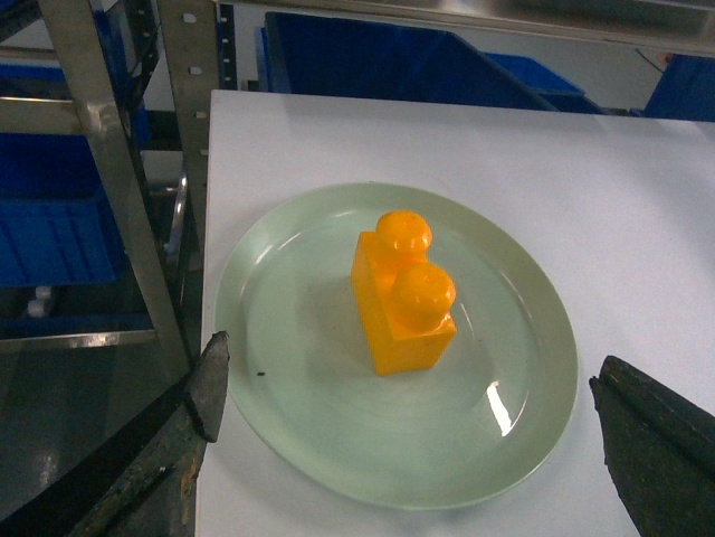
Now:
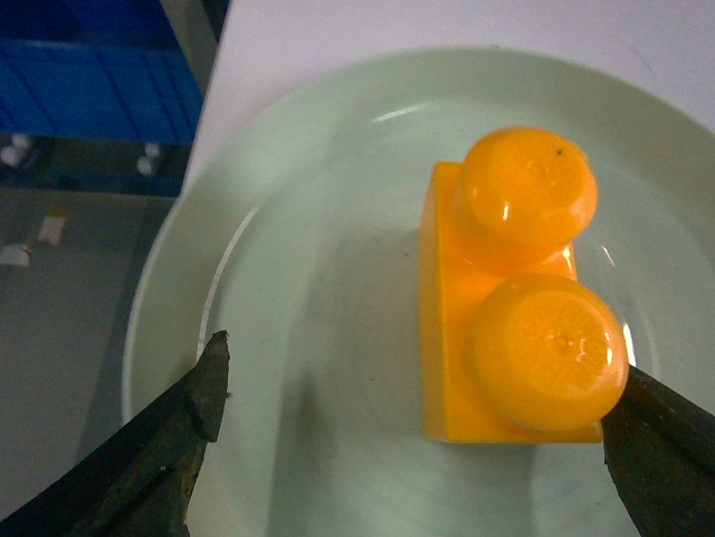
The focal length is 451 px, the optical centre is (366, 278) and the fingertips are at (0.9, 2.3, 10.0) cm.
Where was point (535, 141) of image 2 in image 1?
[403, 215]
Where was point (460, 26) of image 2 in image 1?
[347, 173]
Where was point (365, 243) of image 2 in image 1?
[322, 285]
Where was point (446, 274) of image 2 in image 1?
[377, 276]
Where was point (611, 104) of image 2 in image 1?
[431, 204]
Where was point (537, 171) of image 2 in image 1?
[406, 225]
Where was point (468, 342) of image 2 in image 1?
[396, 292]
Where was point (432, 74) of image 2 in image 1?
[342, 197]
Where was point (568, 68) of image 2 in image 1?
[409, 189]
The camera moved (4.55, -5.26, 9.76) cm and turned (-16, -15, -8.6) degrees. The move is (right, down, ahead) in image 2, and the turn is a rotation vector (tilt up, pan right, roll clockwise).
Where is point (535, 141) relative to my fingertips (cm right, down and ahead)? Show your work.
In image 1: (403, 215)
Lens distortion: small
With the camera's turn undone = (403, 215) rotated by (16, 15, 8.6) degrees = (558, 86)
Shift in y = 86 − 141 = -55 px
Pixels from centre = 86 − 278 = -192 px
Depth = (focal length × move down − pixels from centre × move ahead) / shift = (451 × (-5.26) − (-192) × 9.76) / (-55) = (-2372.26 − (-1873.92)) / (-55) = -498.34 / (-55) = 9.1 cm
Right of the camera = (x − centre x) × depth / focal length = (535 − 366) × 9.1 / 451 = 3.4 cm
Down from the camera = (y − centre y) × depth / focal length = (141 − 278) × 9.1 / 451 = -2.8 cm
From the fingertips = (right, down, depth) − fingertips = (3.4, -2.8, 9.1) − (0.9, 2.3, 10.0) = (2.5, -5.1, -0.9) cm
Is that point where the fingertips would close? no
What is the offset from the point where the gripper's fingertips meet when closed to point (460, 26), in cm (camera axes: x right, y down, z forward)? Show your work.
In image 1: (347, 173)
Lens distortion: small
With the camera's turn undone = (347, 173) rotated by (16, 15, 8.6) degrees = (501, 29)
Shift in x = 501 − 460 = 41 px
Pixels from centre = 501 − 366 = 135 px
Depth = (focal length × move right − pixels from centre × move ahead) / shift = (451 × 4.55 − 135 × 9.76) / 41 = (2052.05 − 1317.6) / 41 = 734.45 / 41 = 17.9 cm
Right of the camera ≈ 3.8 cm
Down from the camera ≈ -10.2 cm
From the fingertips = (right, down, depth) − fingertips = (3.8, -10.2, 17.9) − (0.9, 2.3, 10.0) = (2.9, -12.5, 7.9) cm
Is that point where the fingertips would close? no
